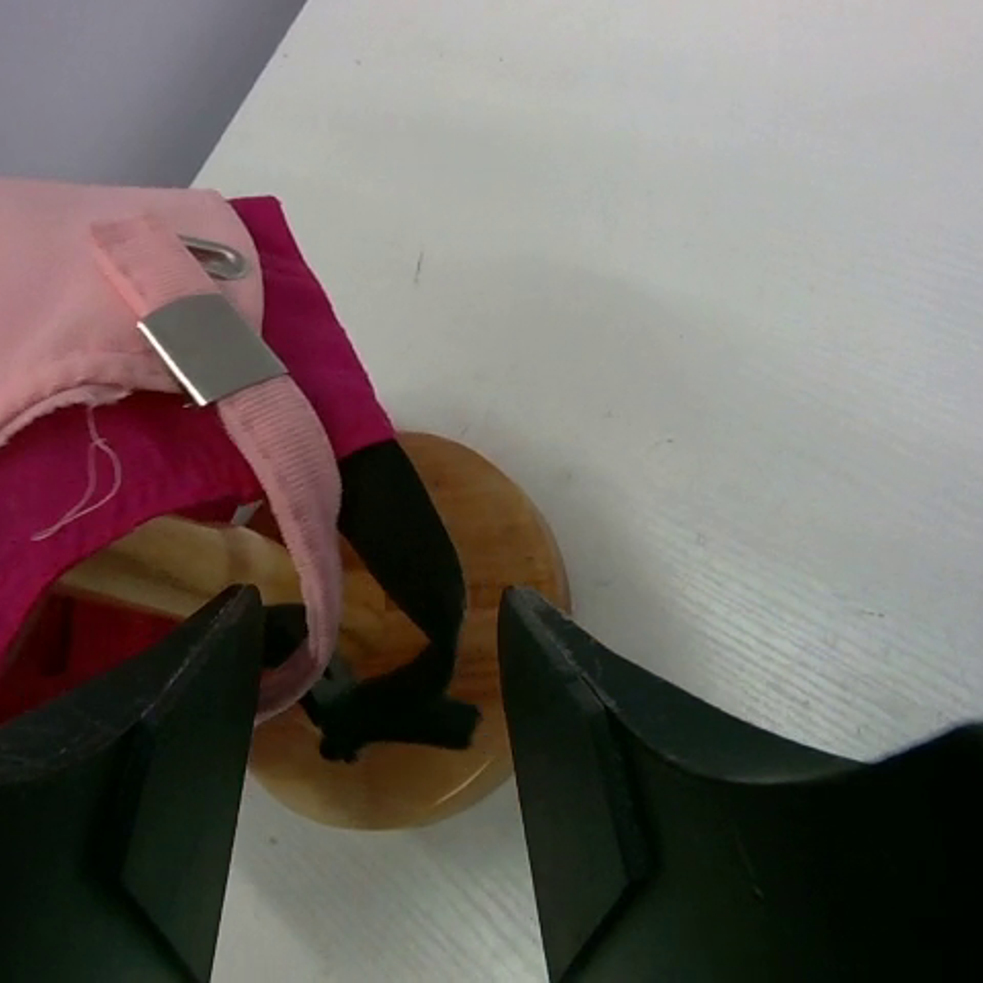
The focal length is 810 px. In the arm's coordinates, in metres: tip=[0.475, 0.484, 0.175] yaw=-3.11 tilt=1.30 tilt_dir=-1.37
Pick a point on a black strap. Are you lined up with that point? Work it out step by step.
Black strap: pixel (392, 523)
Spot straight below the gripper: (364, 590)
Gap right in the picture ≈ 0.006 m
Gap up in the picture ≈ 0.012 m
Picture right, in the arm's axes = (cos(yaw), sin(yaw)) = (cos(-3.11), sin(-3.11)) = (-1.000, -0.032)
Picture up, in the arm's axes = (-sin(yaw), cos(yaw)) = (0.032, -1.000)
Move = gap right * picture right + gap up * picture up = 0.006 * (-1.000, -0.032) + 0.012 * (0.032, -1.000) = (-0.006, -0.012) m
Target = tip + move = (0.475, 0.484) + (-0.006, -0.012) = (0.469, 0.472) m
Distance to move = sqrt((-0.006)^2 + (-0.012)^2) = 0.013 m
Lined up (within 0.02 m)? 0.013 < 0.02, so yes
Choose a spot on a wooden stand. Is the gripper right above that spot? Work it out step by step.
Wooden stand: pixel (400, 787)
Spot straight below the gripper: (364, 590)
Gap right in the picture ≈ -0.072 m (measured parallel to the ground, though from here the point appears right of the landing spot)
Gap up in the picture ≈ -0.030 m
Picture right, in the arm's axes = (cos(yaw), sin(yaw)) = (cos(-3.11), sin(-3.11)) = (-1.000, -0.032)
Picture up, in the arm's axes = (-sin(yaw), cos(yaw)) = (0.032, -1.000)
Move = gap right * picture right + gap up * picture up = -0.072 * (-1.000, -0.032) + (-0.030) * (0.032, -1.000) = (0.071, 0.032) m
Target = tip + move = (0.475, 0.484) + (0.071, 0.032) = (0.546, 0.516) m
Distance to move = sqrt(0.071^2 + 0.032^2) = 0.078 m
Lined up (within 0.02 m)? 0.078 >= 0.02, so no
